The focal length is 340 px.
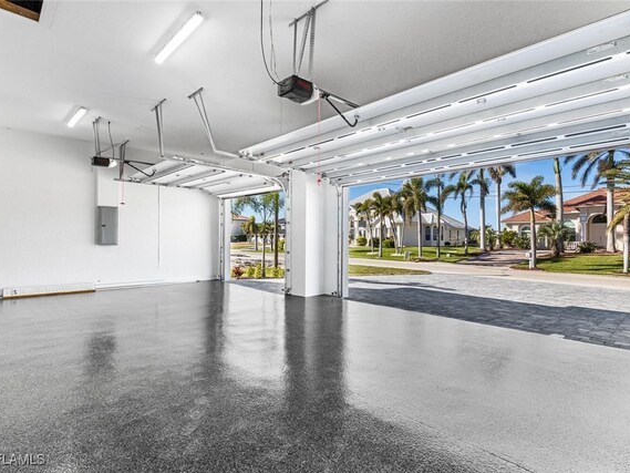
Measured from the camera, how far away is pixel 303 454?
2.06 meters

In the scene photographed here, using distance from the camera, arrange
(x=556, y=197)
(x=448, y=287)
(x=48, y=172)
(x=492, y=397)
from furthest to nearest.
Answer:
(x=556, y=197) → (x=448, y=287) → (x=48, y=172) → (x=492, y=397)

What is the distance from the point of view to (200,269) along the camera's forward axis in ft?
35.6

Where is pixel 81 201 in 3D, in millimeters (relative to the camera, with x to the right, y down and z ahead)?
(-5786, -881, 8527)

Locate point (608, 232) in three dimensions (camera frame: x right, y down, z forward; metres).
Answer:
(10.47, -0.16, 11.76)

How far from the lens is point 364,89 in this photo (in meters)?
4.98

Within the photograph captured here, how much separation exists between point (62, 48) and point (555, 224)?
17655mm

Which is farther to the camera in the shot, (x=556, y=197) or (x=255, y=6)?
(x=556, y=197)

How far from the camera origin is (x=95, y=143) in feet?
28.0

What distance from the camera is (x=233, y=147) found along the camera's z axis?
28.1 ft

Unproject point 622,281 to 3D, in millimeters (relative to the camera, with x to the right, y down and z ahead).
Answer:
(10451, 1537, 11179)

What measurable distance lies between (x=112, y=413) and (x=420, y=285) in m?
9.84

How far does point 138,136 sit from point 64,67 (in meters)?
3.35

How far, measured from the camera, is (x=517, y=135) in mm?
4781

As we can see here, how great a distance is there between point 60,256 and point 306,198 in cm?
599

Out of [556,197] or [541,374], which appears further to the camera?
[556,197]

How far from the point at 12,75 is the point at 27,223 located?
417 centimetres

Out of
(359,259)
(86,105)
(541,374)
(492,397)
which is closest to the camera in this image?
(492,397)

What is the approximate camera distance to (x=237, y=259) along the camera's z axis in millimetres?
19308

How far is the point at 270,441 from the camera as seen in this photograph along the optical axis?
2.21 meters

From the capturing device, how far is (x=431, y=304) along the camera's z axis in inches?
301

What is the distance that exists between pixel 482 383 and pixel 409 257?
1800cm
